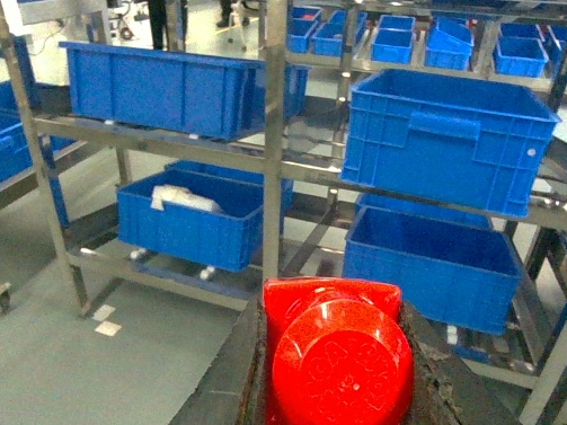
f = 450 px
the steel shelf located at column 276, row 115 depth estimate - 885 mm.
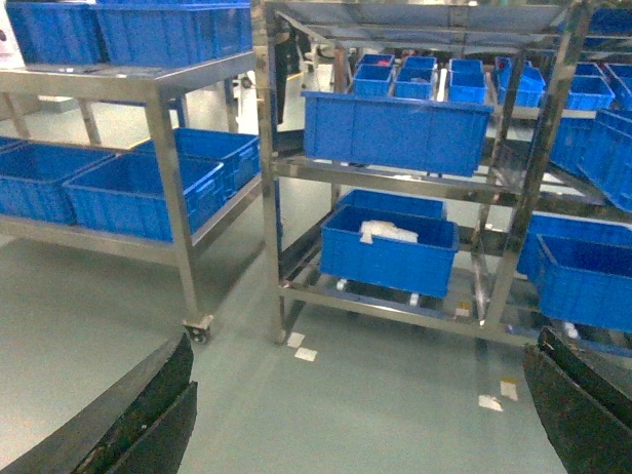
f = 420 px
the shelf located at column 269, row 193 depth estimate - 1167 mm.
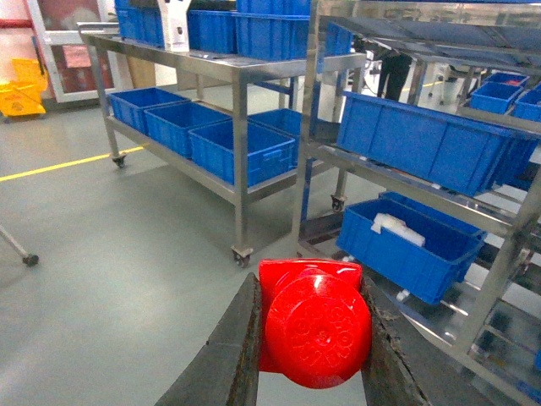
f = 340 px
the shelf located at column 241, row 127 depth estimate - 1248 mm.
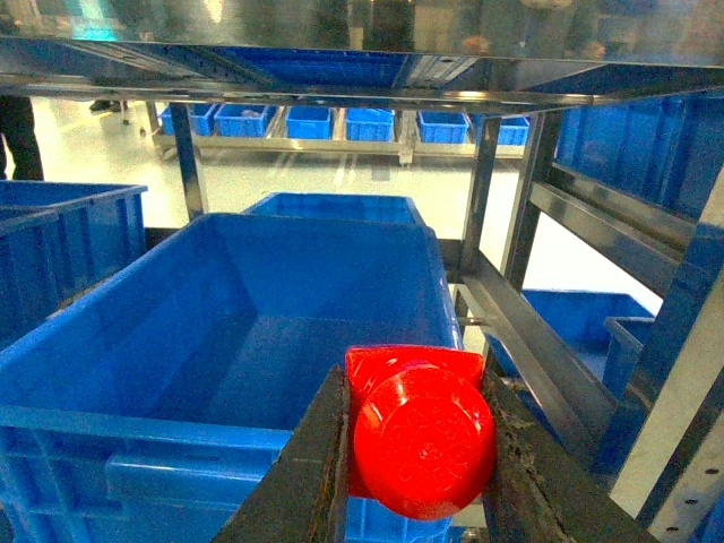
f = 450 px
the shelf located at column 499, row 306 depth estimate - 902 mm.
